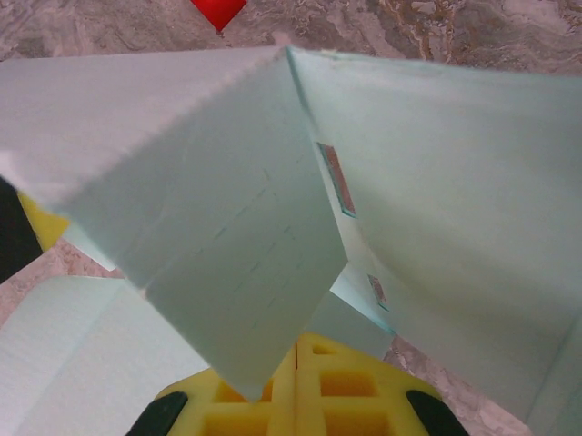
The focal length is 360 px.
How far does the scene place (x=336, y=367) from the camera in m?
0.073

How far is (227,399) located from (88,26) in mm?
412

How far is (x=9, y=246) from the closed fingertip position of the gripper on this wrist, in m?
0.122

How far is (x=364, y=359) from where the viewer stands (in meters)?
0.075

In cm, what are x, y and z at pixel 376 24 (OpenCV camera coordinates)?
(5.7, -13.3, 24.0)

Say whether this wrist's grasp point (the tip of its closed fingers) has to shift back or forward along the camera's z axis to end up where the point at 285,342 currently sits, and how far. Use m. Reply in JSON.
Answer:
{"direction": "back", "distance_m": 0.024}

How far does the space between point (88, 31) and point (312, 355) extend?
1.330ft

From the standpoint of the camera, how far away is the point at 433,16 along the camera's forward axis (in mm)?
227

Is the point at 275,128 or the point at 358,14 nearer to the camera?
the point at 275,128

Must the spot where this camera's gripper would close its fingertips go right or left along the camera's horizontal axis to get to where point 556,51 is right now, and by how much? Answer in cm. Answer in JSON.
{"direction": "right", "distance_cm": 14.8}

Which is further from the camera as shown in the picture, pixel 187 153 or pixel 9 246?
pixel 9 246

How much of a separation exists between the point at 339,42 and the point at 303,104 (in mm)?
217

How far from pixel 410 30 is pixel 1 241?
0.819ft

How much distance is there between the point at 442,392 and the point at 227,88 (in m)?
0.209

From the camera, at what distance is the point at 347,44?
0.246 metres

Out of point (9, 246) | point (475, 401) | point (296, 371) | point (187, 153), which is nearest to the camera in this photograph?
point (187, 153)

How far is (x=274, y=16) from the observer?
27.2 cm

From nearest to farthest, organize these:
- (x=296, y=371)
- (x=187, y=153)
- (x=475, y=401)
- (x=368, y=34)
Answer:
(x=187, y=153), (x=296, y=371), (x=475, y=401), (x=368, y=34)

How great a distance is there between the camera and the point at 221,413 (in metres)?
0.059

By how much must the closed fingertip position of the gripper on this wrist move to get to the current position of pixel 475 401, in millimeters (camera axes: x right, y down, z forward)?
(98, 64, 97)

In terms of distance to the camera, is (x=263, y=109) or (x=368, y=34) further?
(x=368, y=34)

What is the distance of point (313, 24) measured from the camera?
0.258 m

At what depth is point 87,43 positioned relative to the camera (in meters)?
0.349

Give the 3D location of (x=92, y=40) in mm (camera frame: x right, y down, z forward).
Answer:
(-197, -176, 347)

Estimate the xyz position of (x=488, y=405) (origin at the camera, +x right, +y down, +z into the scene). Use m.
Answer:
(0.105, 0.100, 0.188)

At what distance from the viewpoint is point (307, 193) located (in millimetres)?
65

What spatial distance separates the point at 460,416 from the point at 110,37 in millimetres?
414
